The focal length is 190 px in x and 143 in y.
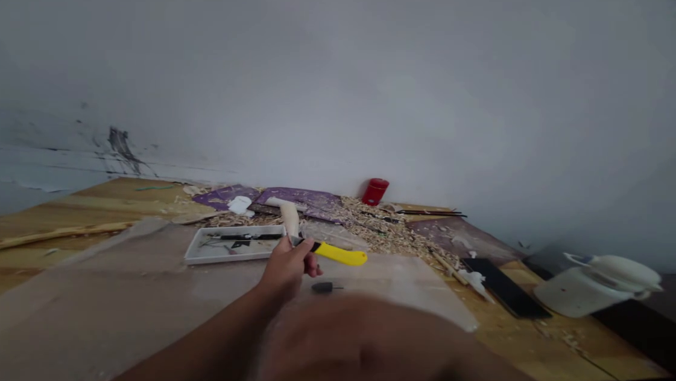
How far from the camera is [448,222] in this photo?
0.684 metres

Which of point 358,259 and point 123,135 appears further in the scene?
point 123,135

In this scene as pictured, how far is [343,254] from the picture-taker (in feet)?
1.081

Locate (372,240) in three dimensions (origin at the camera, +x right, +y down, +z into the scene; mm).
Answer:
(89, 175, 488)

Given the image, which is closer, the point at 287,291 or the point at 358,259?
the point at 287,291

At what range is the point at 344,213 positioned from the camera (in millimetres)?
584

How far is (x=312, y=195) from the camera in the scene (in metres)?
0.671

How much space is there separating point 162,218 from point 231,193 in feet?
0.658

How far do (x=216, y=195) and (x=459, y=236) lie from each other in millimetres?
776

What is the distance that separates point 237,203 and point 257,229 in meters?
0.136

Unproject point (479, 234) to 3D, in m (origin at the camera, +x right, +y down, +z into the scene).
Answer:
(0.473, 0.198, 0.641)

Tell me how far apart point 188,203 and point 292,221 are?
407 mm

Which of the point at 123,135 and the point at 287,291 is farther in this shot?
the point at 123,135

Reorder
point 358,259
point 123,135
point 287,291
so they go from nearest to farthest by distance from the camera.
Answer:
point 287,291 → point 358,259 → point 123,135

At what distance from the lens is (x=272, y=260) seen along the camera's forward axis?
25.3cm

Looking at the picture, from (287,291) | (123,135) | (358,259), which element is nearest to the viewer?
(287,291)

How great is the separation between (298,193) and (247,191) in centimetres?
16.8

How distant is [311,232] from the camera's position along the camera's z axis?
0.476 metres

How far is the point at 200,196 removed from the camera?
0.553 m

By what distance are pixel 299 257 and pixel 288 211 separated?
9.4cm

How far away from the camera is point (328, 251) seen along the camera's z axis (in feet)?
1.026

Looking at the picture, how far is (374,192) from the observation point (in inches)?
26.37

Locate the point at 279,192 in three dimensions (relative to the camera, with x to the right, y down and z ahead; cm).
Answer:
(-20.0, 1.0, 63.3)
